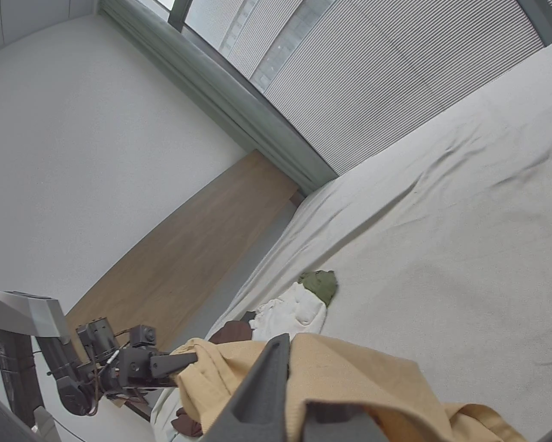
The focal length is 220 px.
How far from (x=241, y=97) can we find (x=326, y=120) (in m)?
0.52

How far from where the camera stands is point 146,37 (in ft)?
3.80

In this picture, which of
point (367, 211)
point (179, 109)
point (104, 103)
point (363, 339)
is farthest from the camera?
point (179, 109)

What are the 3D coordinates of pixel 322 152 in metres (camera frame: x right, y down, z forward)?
(0.289, -0.428, 1.341)

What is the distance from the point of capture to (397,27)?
28.31 inches

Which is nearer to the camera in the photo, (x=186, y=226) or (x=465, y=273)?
(x=465, y=273)

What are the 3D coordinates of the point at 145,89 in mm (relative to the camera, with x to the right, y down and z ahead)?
(-886, -868, 1237)

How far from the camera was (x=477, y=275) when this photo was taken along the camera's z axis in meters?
0.22

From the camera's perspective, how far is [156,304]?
83.7 centimetres

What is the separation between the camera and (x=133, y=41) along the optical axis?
1.26 meters

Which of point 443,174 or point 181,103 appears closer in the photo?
point 443,174

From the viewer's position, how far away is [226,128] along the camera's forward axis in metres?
1.43

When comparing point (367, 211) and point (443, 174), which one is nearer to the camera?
point (443, 174)

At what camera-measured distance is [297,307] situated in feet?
1.49

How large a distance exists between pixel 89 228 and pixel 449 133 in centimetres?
145.4

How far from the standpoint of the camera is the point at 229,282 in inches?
41.05

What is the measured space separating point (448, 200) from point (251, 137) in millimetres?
1217

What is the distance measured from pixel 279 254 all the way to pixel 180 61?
135.9 centimetres

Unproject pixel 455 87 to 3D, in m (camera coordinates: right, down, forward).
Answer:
(0.814, -0.617, 0.727)

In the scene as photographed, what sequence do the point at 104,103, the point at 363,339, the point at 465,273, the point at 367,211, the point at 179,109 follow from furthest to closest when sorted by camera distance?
the point at 179,109 → the point at 104,103 → the point at 367,211 → the point at 363,339 → the point at 465,273

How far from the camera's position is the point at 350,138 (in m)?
1.19

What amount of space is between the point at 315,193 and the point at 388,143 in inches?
20.49

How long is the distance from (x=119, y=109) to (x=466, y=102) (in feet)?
5.72
